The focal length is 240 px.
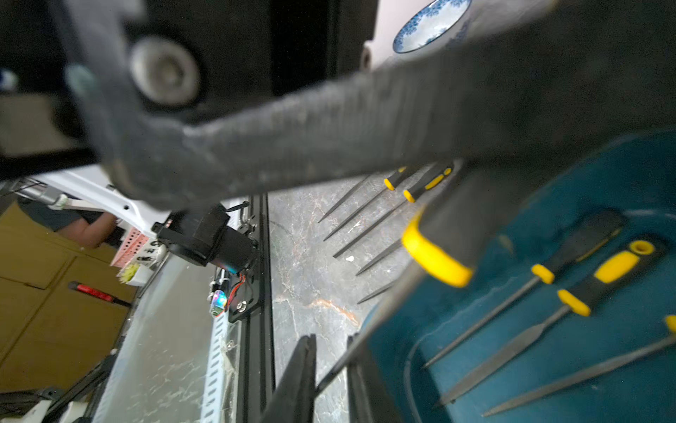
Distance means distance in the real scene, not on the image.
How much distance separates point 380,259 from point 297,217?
0.19 metres

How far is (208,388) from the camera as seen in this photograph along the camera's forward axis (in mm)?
325

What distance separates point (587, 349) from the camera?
0.475 ft

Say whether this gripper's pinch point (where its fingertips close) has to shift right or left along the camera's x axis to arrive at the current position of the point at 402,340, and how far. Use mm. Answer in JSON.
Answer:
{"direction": "right", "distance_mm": 58}

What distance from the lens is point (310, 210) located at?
1.313 ft

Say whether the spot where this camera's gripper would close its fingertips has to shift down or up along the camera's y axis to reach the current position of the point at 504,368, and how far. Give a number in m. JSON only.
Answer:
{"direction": "down", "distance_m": 0.051}

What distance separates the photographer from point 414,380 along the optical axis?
18.6 centimetres

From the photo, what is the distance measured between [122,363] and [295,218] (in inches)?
20.52

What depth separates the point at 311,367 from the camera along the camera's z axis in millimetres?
76

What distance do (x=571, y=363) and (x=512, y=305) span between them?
39mm

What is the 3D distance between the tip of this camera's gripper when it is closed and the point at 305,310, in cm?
21.6

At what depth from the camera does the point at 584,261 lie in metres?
0.16

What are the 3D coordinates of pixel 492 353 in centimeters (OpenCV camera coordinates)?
(11.6, 9.6, 17.0)

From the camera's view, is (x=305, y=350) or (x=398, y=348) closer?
(x=305, y=350)

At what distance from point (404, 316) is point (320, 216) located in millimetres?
217

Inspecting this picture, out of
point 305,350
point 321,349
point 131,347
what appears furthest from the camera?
point 131,347

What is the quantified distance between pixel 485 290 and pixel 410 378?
0.09 metres

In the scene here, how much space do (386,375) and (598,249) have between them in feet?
0.56

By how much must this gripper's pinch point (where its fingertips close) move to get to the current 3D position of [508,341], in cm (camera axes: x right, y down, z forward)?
(12.6, 3.6, 7.2)

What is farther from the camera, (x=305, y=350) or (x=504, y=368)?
(x=504, y=368)

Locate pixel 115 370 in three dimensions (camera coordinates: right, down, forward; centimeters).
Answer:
(-48.8, 33.7, 53.4)

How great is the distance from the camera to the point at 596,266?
0.16 m

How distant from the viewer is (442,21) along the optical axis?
390 mm

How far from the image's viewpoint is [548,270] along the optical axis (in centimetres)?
16.4

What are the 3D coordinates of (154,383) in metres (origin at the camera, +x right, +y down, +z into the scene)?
(-0.308, 0.281, 0.412)

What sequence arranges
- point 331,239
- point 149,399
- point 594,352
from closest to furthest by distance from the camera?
point 594,352, point 331,239, point 149,399
